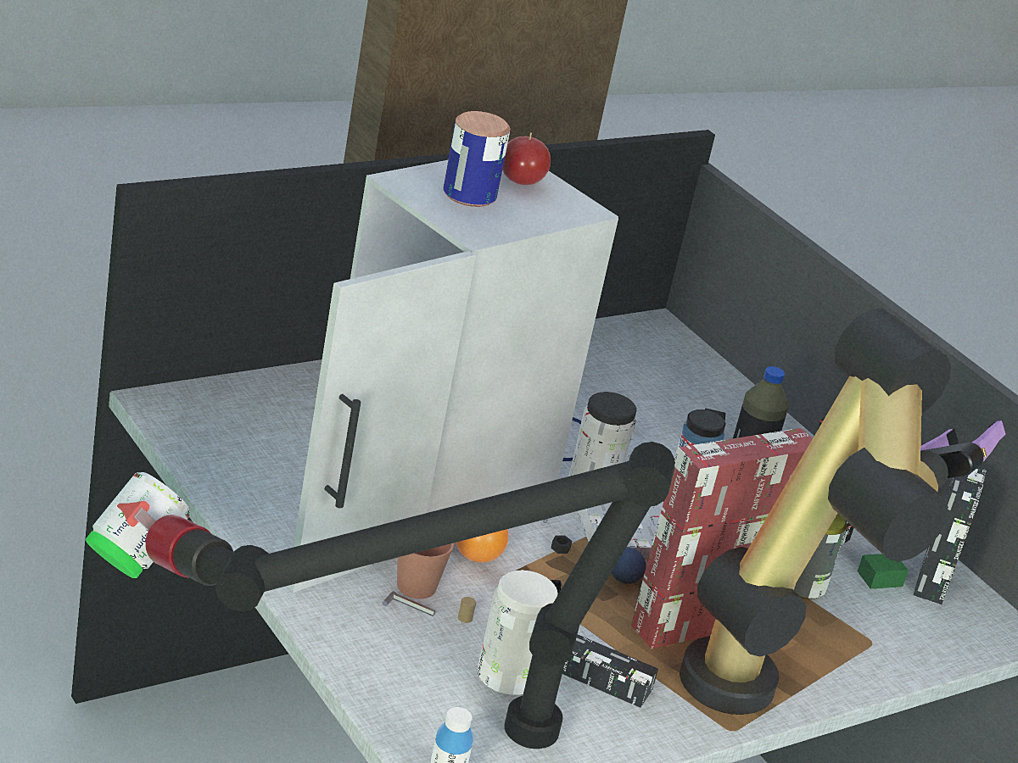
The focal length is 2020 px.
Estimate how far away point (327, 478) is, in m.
2.62
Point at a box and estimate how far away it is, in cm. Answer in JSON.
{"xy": [709, 525], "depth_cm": 264.8}
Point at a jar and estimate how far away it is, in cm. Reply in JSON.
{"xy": [512, 630], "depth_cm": 253.4}
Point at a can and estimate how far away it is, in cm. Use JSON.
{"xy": [476, 158], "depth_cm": 267.4}
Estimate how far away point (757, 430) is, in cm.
311.6
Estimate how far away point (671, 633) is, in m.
2.73
